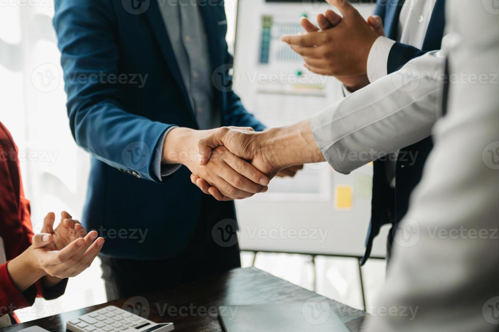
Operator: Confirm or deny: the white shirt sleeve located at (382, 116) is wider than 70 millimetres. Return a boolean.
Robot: True
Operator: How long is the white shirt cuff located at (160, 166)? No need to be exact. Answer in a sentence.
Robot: That's around 104 millimetres.
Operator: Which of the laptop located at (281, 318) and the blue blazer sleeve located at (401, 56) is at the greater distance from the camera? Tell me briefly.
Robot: Looks like the blue blazer sleeve.
